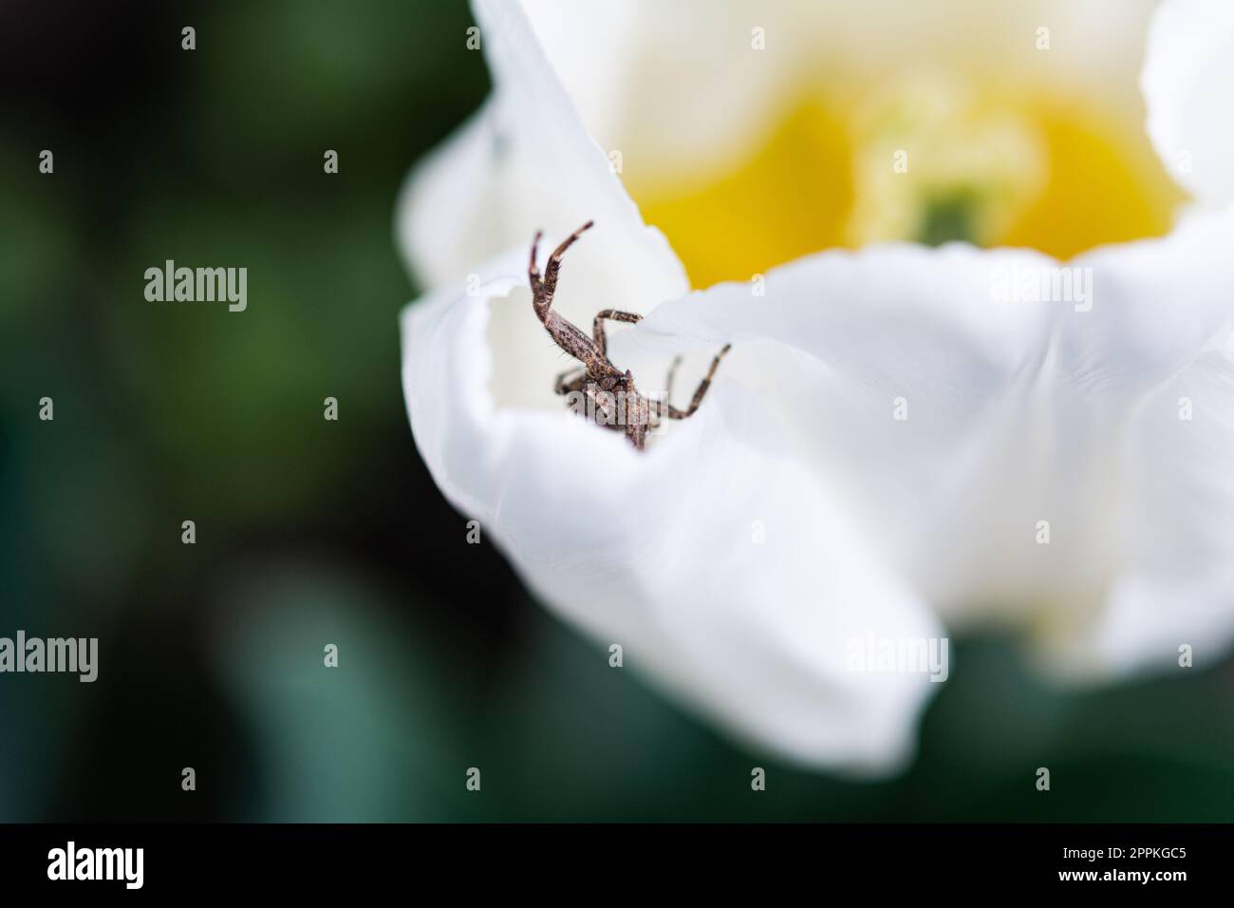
From where this photo was taken, how far away is the white petal @ (678, 547) (inches)? No need to be exact.
=> Roughly 5 inches.
From this vantage point, how far off is the brown spider @ (596, 367) (inches)? No need to be exact.
=> Roughly 6 inches.
Could you estimate how far the spot at (1028, 745) is from the camera (inches)? No need to be exact.
=> Roughly 6 inches.
distance camera the spot at (397, 450)
[inches] No need to be exact.
=> Roughly 6 inches.
